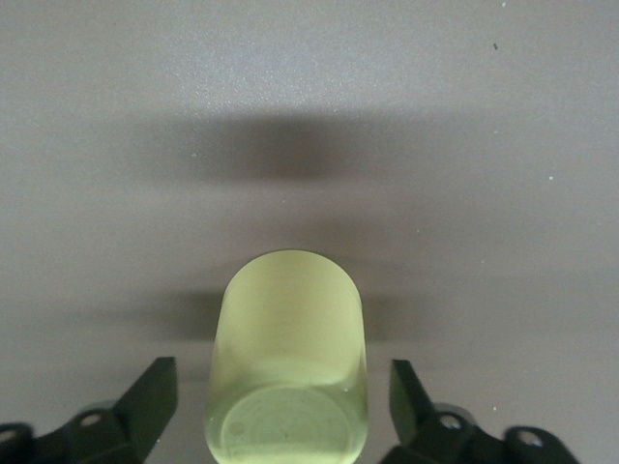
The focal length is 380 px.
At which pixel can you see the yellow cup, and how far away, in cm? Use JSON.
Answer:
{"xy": [288, 357], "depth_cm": 12.4}

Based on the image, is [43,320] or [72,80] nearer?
[72,80]

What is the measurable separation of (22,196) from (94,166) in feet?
0.131

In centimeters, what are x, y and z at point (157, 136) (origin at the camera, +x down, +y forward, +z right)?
(-4.6, 17.6, -7.3)

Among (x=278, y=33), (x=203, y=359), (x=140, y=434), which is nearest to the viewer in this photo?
(x=140, y=434)

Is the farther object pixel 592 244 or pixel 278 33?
pixel 592 244

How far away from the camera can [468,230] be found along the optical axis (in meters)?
0.192

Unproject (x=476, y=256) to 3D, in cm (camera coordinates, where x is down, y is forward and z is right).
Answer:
(1.2, 19.6, 8.7)

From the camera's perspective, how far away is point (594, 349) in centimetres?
21.4

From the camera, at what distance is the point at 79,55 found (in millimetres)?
165

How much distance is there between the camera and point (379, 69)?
0.170 meters

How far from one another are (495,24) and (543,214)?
0.094 meters

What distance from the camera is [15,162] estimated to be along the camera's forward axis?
178 mm

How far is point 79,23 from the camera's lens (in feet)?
0.531

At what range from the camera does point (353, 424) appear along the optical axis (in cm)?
12.4

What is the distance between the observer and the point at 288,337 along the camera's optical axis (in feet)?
0.434

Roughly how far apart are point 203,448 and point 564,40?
0.291 metres

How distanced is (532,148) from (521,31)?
0.053m
